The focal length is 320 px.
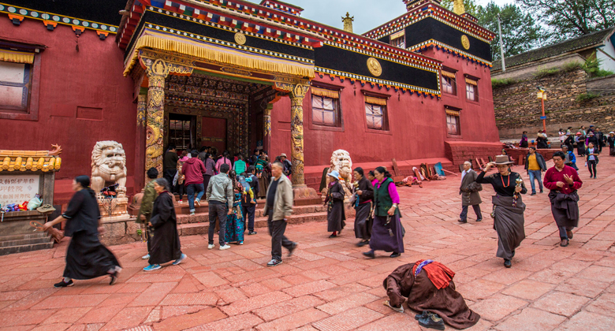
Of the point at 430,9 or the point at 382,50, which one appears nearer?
the point at 382,50

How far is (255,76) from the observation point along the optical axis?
28.7ft

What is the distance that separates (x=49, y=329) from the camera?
2680 millimetres

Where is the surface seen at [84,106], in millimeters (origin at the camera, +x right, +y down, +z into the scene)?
(-5710, -1506, 8242)

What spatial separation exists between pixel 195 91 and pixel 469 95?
604 inches

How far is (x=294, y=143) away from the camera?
9.17 m

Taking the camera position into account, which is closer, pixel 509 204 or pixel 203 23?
pixel 509 204

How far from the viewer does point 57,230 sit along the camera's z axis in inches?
232

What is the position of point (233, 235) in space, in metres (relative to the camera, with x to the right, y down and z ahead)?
(-1.35, 1.28, 5.90)

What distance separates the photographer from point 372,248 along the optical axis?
16.2 ft

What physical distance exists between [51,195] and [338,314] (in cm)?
598

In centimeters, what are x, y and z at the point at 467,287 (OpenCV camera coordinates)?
(177, 135, 356)

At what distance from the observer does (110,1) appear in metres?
8.53

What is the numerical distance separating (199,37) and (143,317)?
6438 mm

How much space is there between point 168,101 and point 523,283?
996 cm

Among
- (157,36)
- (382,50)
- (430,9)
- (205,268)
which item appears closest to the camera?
(205,268)

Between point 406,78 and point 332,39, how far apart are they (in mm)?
4541

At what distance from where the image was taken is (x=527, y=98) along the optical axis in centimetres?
2473

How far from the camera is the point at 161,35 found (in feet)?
22.7

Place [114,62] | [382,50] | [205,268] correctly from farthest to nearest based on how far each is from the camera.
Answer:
[382,50], [114,62], [205,268]

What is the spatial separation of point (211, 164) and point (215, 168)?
19cm

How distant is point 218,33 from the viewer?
7.79m

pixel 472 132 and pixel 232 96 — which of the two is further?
pixel 472 132
